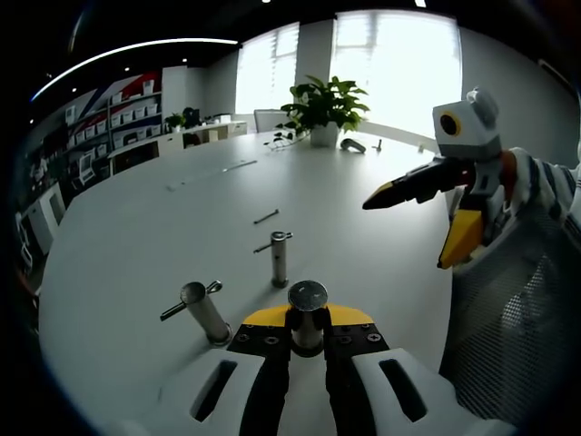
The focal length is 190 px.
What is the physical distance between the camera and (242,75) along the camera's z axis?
3.079 m

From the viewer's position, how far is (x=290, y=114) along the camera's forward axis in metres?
0.794

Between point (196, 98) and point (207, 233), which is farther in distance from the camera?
point (196, 98)

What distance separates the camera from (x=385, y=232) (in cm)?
29.2

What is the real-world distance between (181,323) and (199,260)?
91mm

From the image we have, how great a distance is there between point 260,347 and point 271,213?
26.0 cm

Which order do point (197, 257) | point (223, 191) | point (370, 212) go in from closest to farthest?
point (197, 257) → point (370, 212) → point (223, 191)

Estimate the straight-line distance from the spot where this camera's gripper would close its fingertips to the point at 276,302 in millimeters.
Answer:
73

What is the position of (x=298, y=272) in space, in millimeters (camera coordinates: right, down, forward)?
(-8, 56, 215)

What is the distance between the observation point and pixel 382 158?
784 millimetres

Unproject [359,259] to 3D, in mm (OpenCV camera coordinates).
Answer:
(69, 47, 237)

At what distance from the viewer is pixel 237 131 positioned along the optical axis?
2.794 meters

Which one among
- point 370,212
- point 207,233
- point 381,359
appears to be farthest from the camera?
point 370,212

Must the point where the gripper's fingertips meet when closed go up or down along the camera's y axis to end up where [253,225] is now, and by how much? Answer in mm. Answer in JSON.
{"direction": "up", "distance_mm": 54}

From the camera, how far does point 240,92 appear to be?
3305 mm

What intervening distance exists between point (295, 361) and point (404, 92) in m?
2.667

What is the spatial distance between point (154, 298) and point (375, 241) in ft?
0.990

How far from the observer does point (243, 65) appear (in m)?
2.946

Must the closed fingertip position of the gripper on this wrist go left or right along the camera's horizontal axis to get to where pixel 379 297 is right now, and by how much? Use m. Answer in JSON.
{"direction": "right", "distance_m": 0.077}

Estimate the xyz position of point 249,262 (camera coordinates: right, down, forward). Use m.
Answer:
(-0.067, 0.048, 0.220)

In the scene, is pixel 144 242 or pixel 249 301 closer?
pixel 249 301

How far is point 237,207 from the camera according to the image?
0.331m

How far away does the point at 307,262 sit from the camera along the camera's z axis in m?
0.230

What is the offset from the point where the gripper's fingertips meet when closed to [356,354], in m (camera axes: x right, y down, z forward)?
(0.016, -0.008, -0.057)

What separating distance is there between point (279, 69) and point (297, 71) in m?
0.570

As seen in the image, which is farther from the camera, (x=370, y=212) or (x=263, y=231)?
(x=370, y=212)

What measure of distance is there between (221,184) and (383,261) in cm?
37.9
